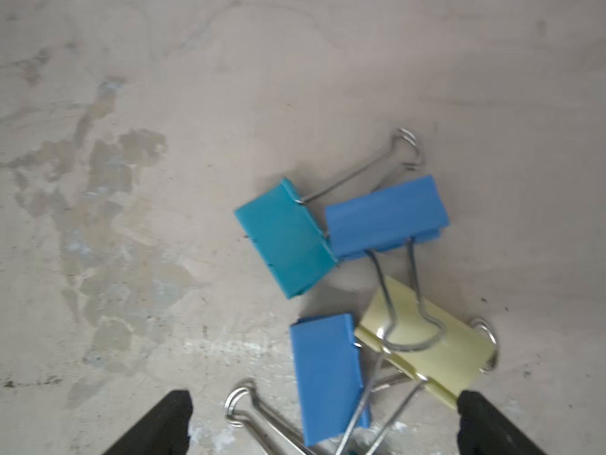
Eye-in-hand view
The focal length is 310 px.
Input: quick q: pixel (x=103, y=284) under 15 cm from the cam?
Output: No.
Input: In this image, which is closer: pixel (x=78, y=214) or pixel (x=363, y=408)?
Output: Pixel (x=363, y=408) is the nearer one.
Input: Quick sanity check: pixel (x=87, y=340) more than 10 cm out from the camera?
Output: Yes.
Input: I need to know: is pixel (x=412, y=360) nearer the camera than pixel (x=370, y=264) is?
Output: Yes.
